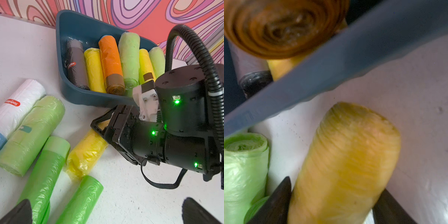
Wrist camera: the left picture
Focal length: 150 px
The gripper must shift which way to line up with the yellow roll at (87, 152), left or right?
Left for the yellow roll at (87, 152).
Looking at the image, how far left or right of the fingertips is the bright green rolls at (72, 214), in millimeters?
49 mm left to line up with the bright green rolls at (72, 214).
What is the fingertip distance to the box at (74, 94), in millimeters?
The box at (74, 94) is 245 mm away.
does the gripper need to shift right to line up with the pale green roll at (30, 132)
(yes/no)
no
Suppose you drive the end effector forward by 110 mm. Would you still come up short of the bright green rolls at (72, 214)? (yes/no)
no
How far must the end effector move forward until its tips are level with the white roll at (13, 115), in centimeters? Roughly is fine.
Something like 17 cm.
